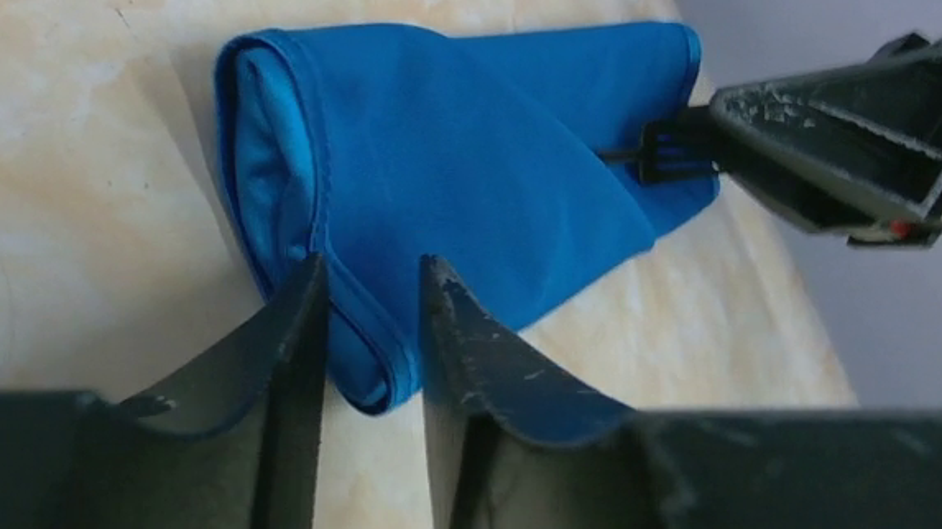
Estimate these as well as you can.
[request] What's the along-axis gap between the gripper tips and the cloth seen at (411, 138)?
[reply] About 1.4 in, forward only.
